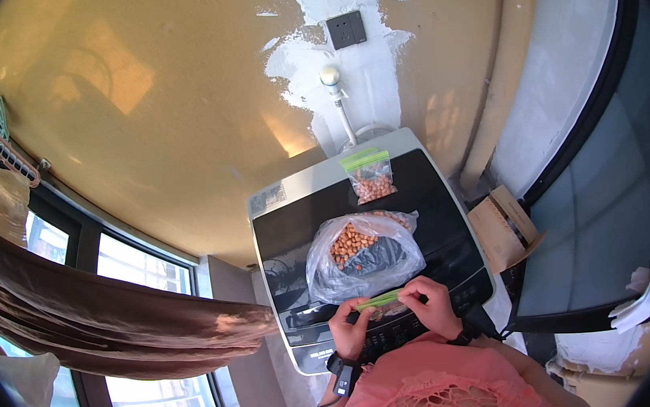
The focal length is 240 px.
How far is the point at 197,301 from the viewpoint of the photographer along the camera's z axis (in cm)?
38.5

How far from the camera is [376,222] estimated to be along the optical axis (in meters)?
0.503

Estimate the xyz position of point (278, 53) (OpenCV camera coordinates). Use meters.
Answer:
(-0.109, -0.350, 0.488)

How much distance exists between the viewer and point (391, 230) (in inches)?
19.54

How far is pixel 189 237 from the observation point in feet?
3.361

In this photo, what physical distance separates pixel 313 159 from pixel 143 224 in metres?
0.747

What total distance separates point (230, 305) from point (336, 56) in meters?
0.647

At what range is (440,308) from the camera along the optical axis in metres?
0.354

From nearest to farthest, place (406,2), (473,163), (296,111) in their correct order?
1. (406,2)
2. (296,111)
3. (473,163)

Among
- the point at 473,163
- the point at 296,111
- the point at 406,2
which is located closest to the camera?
the point at 406,2

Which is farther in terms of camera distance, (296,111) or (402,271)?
(296,111)

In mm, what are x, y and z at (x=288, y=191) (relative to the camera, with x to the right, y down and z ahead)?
(-101, -32, 679)

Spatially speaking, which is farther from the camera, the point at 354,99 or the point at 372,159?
the point at 354,99

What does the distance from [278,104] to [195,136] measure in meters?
0.248

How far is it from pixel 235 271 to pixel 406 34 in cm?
149.9

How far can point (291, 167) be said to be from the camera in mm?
857

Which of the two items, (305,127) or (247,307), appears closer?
(247,307)

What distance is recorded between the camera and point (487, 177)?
1.227 metres

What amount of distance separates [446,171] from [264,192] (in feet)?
3.505

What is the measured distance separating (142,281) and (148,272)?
7.1cm

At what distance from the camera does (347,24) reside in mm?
462

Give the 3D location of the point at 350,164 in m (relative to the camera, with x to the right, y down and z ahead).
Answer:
(0.062, -0.095, 0.584)

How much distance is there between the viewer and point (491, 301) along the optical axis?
1.101 meters
